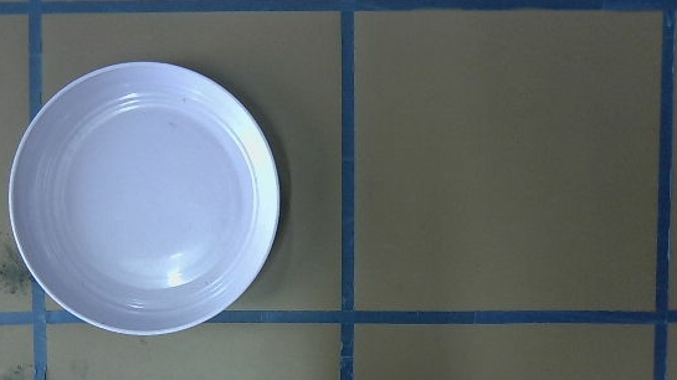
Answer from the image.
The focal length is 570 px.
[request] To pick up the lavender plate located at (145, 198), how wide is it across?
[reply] 200 millimeters
